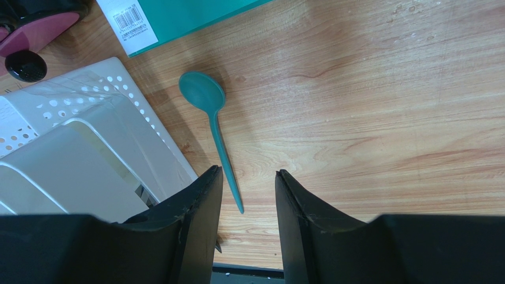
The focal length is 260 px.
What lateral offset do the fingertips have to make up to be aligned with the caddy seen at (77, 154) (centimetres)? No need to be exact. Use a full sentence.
Measured left/right from the fingertips, the caddy seen at (77, 154) sits 11 centimetres left.
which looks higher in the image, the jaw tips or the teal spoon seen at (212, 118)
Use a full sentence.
The teal spoon seen at (212, 118) is higher in the image.
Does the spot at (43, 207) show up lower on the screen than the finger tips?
Yes.
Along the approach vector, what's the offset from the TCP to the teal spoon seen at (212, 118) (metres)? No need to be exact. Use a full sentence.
The approach depth from the fingertips to the teal spoon seen at (212, 118) is about 0.09 metres.
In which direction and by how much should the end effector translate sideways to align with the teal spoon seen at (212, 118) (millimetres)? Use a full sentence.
Measured sideways from the fingers, the position of the teal spoon seen at (212, 118) is 34 millimetres left.
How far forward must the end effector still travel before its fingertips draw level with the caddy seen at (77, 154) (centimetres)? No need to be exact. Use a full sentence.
The fingertips would draw level with the caddy seen at (77, 154) after a forward move of 1 centimetre.
